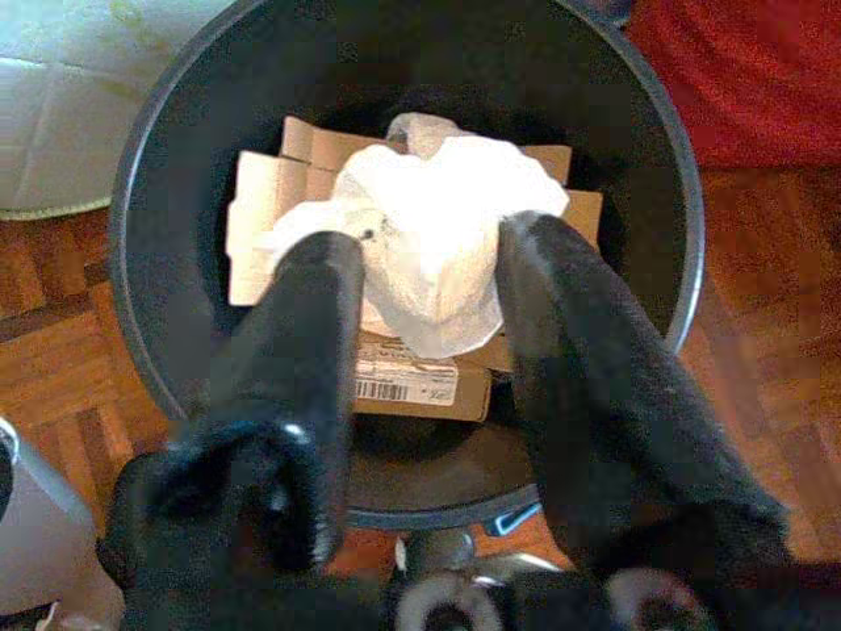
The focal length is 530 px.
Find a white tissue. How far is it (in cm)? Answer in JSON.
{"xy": [425, 217], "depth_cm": 9.8}
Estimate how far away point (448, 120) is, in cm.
36.7
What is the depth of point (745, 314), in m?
0.554
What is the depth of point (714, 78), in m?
0.413
